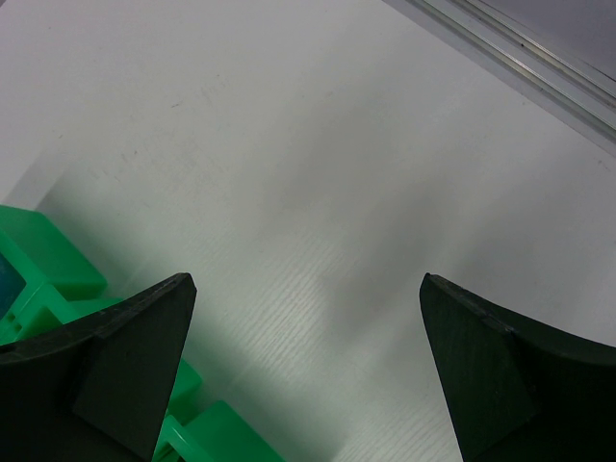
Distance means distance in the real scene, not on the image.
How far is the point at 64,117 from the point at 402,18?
322 mm

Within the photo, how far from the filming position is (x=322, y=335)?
0.933 ft

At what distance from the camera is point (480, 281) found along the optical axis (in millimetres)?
267

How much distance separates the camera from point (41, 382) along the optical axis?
0.067 meters

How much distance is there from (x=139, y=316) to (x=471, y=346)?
3.52 inches

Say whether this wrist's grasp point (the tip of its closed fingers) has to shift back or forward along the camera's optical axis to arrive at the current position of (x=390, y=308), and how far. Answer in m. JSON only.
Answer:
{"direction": "forward", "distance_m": 0.128}

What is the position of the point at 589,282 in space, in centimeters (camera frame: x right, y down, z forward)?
(19.3, 3.6, 25.3)

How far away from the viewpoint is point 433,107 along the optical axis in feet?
0.956

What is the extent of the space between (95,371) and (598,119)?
1.187ft

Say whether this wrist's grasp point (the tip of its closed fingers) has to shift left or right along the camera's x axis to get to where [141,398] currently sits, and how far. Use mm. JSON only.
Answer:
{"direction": "left", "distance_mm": 45}

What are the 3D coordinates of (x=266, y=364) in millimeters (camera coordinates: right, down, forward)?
(-29, 103, 290)

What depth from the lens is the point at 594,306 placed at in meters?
0.251

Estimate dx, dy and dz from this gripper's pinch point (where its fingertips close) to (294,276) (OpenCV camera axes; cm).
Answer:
(-0.8, 1.6, 14.6)

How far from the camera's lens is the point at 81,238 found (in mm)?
339

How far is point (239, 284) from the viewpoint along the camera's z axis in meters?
0.303

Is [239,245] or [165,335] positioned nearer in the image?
[165,335]

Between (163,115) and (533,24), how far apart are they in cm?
33.0

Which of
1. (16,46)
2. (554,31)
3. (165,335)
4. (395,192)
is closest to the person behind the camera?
(165,335)

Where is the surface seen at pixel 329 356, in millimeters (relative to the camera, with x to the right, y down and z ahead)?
(19, 94, 281)

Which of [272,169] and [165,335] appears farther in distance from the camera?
[272,169]

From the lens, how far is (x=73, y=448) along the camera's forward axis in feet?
0.256

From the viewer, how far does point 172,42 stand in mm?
348

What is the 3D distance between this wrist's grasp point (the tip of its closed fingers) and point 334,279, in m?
0.142

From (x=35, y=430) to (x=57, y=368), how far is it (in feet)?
0.035

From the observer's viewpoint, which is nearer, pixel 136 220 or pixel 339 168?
pixel 339 168

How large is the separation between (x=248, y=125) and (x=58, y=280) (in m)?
0.187

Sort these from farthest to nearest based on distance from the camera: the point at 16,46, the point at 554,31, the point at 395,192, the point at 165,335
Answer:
the point at 16,46 > the point at 554,31 > the point at 395,192 > the point at 165,335
